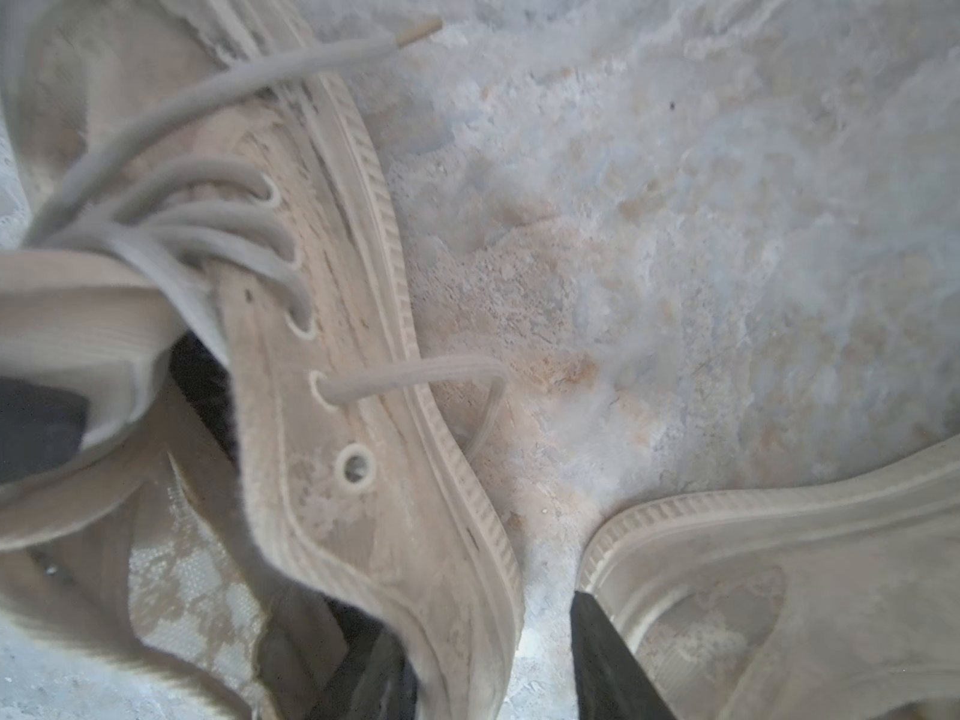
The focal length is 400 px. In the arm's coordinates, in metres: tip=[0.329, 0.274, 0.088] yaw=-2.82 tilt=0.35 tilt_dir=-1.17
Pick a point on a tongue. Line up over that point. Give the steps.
Tongue: pixel (51, 298)
Where the gripper would land: (493, 491)
Gap right in the image ~ -0.072 m
Gap up in the image ~ 0.066 m
Image right, in the arm's axes = (cos(yaw), sin(yaw)) = (cos(-2.82), sin(-2.82)) = (-0.949, -0.316)
Image up, in the arm's axes = (-sin(yaw), cos(yaw)) = (0.316, -0.949)
Move = gap right * image right + gap up * image up = -0.072 * (-0.949, -0.316) + 0.066 * (0.316, -0.949) = (0.089, -0.040) m
Goal = tip + move = (0.329, 0.274) + (0.089, -0.040) = (0.418, 0.234) m
Length of the move = sqrt(0.089**2 + (-0.040)**2) = 0.098 m
Lined up before moving (within 0.02 m)? 0.098 >= 0.02, so no
